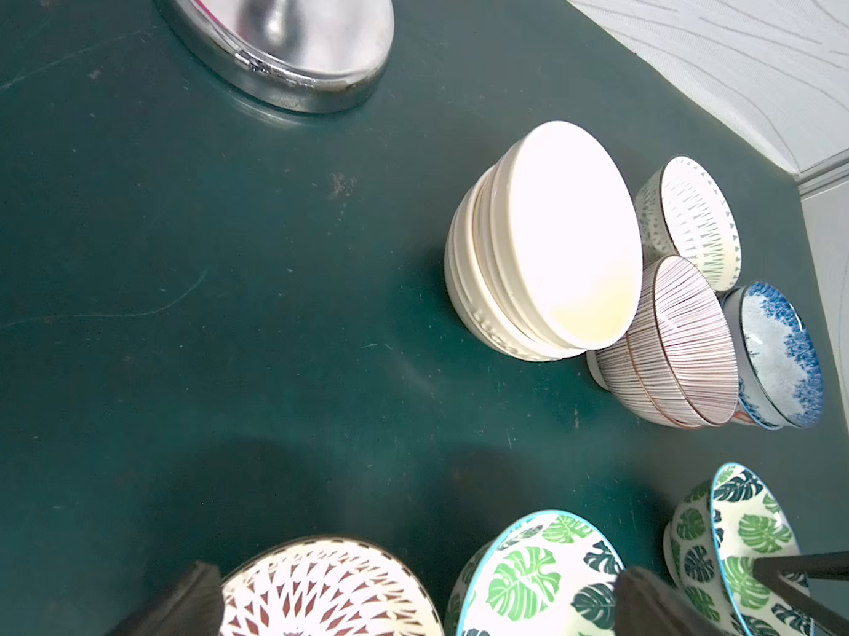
Question: What forward advance puts the fingertips level with the blue-and-white bowl located at (787, 370)?
Answer: 0.258 m

Question: Where is the blue-and-white bowl located at (787, 370) left-right relative to the gripper fingers, and how far?
Answer: right 0.325 m

